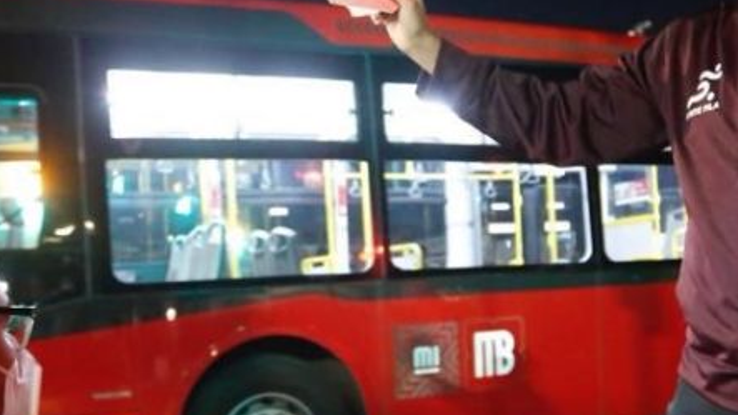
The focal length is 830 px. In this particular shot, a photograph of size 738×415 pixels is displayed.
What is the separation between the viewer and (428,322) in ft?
16.4

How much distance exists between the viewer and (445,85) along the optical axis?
2061 millimetres

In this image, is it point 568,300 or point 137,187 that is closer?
point 137,187

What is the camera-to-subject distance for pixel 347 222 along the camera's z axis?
16.2 ft

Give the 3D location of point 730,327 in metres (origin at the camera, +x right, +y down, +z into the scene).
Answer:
(0.73, 0.24, 1.67)

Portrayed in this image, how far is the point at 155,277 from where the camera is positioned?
14.9 feet

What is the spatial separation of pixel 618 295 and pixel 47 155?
368 centimetres

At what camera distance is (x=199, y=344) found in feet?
14.9

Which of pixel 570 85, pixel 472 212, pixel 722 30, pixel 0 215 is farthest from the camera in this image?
pixel 472 212

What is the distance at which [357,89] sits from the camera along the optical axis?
502 cm

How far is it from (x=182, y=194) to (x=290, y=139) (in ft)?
2.30

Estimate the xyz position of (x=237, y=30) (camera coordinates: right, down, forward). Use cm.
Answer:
(-76, -101, 477)

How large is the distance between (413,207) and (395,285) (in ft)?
1.62

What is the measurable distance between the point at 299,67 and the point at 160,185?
1072 mm

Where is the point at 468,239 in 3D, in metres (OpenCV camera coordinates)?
(0.62, 0.20, 5.18)

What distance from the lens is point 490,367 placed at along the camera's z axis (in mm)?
5101

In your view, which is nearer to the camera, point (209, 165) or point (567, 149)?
point (567, 149)

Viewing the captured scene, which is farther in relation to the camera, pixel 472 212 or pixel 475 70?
pixel 472 212

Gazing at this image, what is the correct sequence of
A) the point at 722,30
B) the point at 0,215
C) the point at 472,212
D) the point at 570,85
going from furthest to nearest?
the point at 472,212, the point at 0,215, the point at 570,85, the point at 722,30

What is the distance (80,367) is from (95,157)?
3.66 ft

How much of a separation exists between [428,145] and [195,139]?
4.67ft

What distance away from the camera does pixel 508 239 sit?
5.33 meters

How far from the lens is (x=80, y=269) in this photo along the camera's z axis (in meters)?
4.37
